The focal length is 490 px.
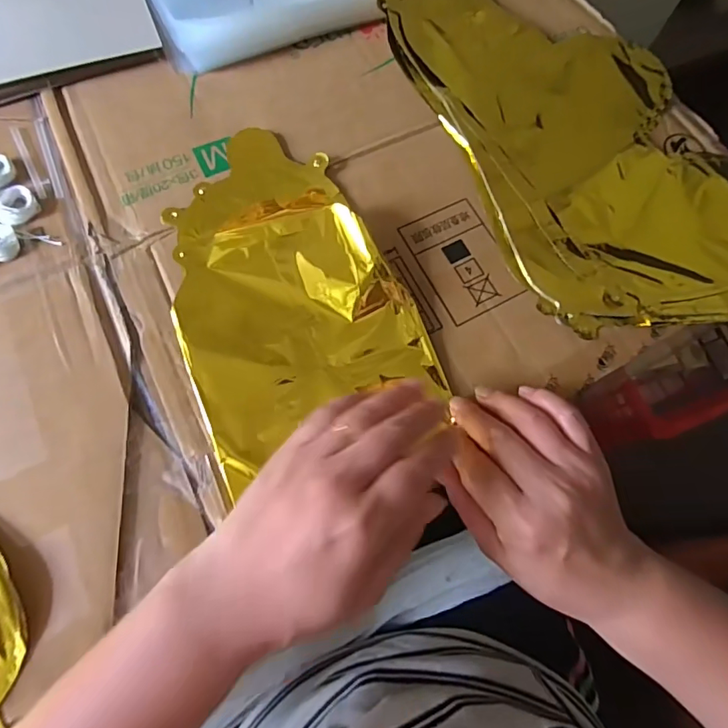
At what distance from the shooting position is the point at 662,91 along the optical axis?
412 millimetres

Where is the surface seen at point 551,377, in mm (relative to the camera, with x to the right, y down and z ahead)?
(134, 7, 352)

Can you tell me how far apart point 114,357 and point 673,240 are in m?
0.434

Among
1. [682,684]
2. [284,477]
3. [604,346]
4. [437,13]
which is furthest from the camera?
[437,13]

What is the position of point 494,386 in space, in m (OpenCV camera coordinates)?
(0.093, 0.013, 0.351)

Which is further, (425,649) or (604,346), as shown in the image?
(425,649)

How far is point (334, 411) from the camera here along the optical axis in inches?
10.79

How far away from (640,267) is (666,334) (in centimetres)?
5.4

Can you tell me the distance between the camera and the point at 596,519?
277mm

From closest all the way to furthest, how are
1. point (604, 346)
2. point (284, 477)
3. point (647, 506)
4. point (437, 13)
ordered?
1. point (284, 477)
2. point (604, 346)
3. point (437, 13)
4. point (647, 506)

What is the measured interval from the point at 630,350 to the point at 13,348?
1.419 feet

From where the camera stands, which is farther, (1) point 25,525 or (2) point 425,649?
(2) point 425,649

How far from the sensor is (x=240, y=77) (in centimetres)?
41.1

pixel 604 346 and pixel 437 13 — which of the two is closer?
pixel 604 346

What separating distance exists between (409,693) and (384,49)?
20.35 inches

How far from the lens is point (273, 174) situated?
370mm

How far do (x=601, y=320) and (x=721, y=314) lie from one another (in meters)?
0.095

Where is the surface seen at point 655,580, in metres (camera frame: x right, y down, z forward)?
(0.162, 0.117, 0.291)

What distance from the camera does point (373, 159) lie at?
15.24 inches

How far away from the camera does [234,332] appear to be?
33.7 cm

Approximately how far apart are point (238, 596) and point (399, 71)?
417mm

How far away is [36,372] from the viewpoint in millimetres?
335

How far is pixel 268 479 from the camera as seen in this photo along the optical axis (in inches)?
10.11
